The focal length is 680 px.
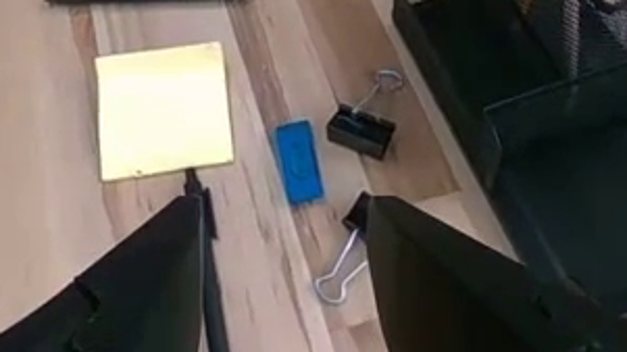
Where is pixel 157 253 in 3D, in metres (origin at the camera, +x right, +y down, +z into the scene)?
(-0.019, 0.009, 0.082)

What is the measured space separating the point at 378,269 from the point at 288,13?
341mm

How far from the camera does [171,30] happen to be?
42.4 cm

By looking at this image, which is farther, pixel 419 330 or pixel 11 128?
pixel 11 128

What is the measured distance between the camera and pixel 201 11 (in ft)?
1.410

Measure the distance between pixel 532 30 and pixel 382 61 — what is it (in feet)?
0.272

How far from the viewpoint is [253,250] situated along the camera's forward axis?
0.356 metres

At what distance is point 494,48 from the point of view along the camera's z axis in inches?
15.54

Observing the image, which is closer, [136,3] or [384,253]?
[384,253]

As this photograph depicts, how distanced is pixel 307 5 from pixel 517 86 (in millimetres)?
135

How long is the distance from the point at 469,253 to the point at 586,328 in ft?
0.062

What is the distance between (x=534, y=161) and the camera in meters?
0.366

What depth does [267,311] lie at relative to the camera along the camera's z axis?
342 mm

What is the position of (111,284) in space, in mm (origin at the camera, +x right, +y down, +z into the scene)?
(-22, 12, 72)

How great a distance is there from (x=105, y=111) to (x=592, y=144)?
10.54 inches

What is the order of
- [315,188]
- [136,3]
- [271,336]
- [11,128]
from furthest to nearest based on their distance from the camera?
1. [136,3]
2. [11,128]
3. [315,188]
4. [271,336]

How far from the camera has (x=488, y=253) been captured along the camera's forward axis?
3.41 inches

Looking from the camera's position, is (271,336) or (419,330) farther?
(271,336)

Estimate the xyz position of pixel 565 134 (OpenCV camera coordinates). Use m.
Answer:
(0.128, -0.022, 0.364)

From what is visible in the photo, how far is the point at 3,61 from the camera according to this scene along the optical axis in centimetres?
42.2

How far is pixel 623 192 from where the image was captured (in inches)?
13.96

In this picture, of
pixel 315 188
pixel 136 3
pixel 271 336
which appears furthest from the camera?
pixel 136 3

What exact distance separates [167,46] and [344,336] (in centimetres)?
20.8
